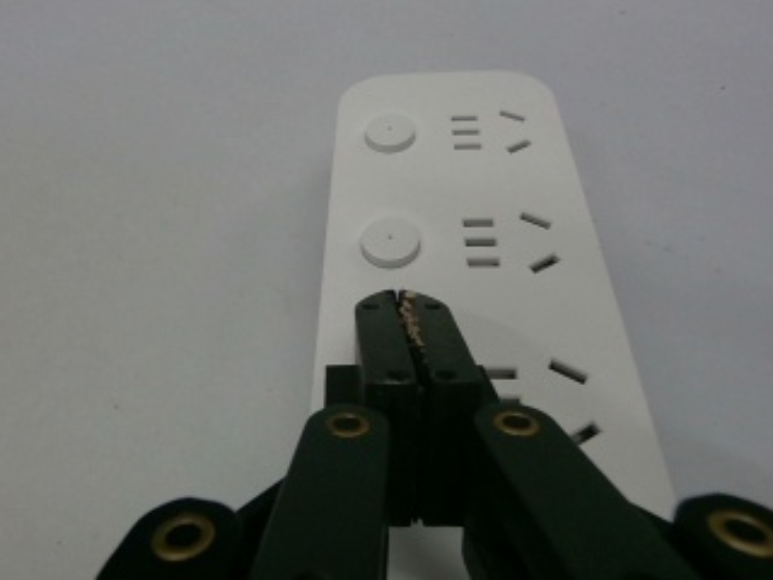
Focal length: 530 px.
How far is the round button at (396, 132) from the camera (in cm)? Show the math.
Physical span ≈ 1.4 cm
Opposite edges: (365, 132), (414, 132)
Span in pixels = 414 − 365 = 49 px
Distance = focal length × physical span / span in pixels = 530 × 1.4 / 49 = 15.1 cm
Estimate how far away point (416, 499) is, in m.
0.07
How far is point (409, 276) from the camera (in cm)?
12.4
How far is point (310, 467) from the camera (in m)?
0.06
